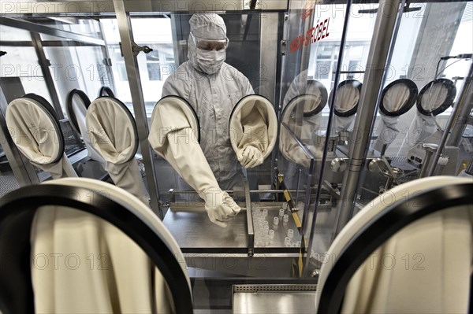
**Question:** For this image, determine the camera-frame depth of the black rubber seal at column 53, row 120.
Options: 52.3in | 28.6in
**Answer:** 52.3in

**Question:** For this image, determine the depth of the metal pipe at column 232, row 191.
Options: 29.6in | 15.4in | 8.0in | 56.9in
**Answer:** 56.9in

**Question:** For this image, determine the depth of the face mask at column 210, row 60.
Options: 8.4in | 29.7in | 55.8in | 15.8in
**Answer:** 55.8in

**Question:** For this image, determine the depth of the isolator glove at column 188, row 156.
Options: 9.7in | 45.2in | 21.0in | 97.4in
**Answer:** 45.2in

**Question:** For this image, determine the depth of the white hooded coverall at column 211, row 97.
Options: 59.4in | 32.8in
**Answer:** 59.4in

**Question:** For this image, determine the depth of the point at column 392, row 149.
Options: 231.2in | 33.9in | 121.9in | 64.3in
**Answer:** 64.3in

